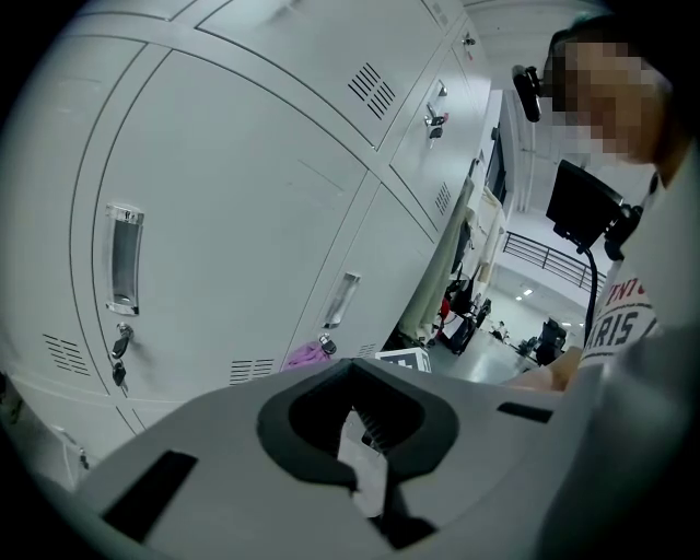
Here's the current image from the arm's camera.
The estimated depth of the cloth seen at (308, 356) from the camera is 270mm.
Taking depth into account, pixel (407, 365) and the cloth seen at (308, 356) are 165mm apart.
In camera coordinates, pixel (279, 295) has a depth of 202mm.
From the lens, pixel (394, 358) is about 217mm away.
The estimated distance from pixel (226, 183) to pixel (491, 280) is 7259mm.
